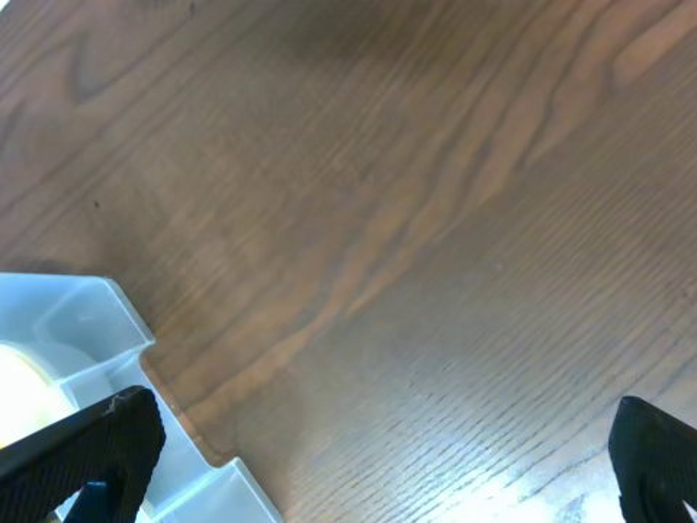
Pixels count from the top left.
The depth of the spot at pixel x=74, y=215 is 37 cm.
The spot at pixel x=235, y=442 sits 34 cm from the camera.
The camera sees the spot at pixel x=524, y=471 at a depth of 29 cm.
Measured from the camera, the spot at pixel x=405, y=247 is 31 cm away.
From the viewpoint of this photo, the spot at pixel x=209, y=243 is 34 cm away.
